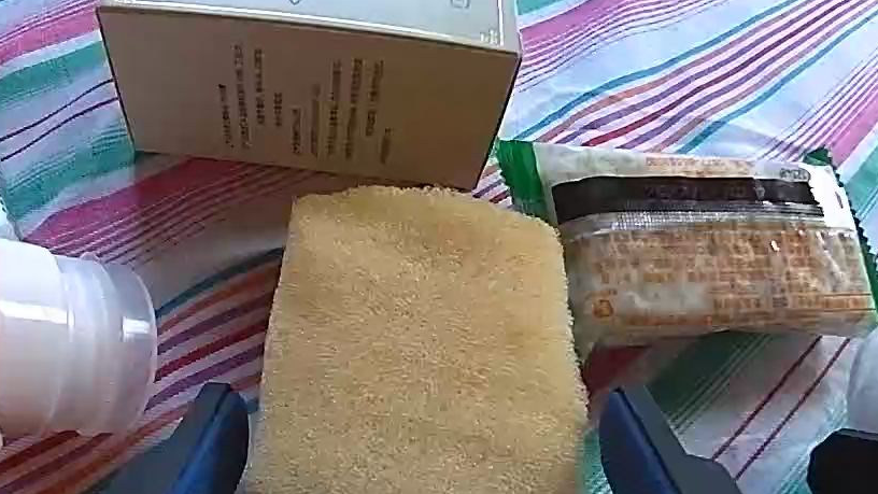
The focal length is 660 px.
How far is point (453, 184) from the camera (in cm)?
17.7
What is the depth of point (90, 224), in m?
0.152
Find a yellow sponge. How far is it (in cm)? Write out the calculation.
Location: (422, 375)
Endpoints: (267, 337), (579, 378)
Size in pixels = sqrt((579 - 267)^2 + (378 - 337)^2) = 315 px
Physical size: about 5.5 cm
Distance = focal length * physical size / size in pixels = 660 * 5.5 / 315 = 11.5 cm
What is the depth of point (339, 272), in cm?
11.8
